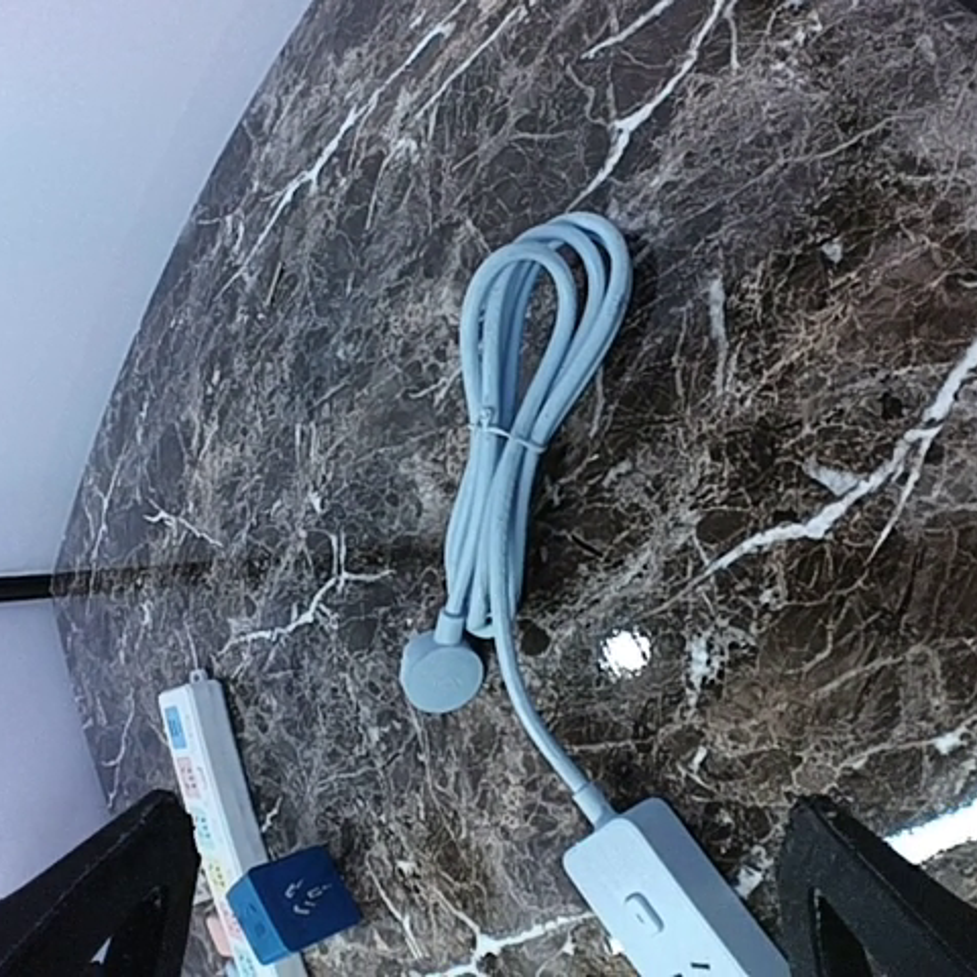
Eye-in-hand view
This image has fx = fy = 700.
With x right, y down, z forward as the camera axes, give the position of the plug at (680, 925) relative to the gripper's fingertips in cm. (6.9, 10.5, 11.8)
